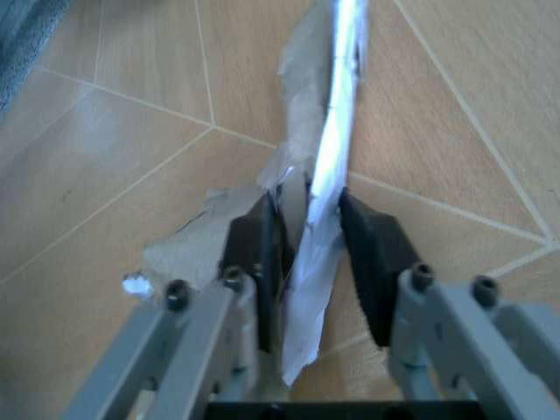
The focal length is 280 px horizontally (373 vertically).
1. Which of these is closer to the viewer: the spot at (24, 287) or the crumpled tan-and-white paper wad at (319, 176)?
The crumpled tan-and-white paper wad at (319, 176).
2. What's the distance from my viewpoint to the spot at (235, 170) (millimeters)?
207mm.
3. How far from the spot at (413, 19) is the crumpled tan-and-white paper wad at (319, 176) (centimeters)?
12.6cm.
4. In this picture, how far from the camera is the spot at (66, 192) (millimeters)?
299mm.
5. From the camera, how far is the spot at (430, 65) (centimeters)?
16.9cm.
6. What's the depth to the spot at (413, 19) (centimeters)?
18.3cm.
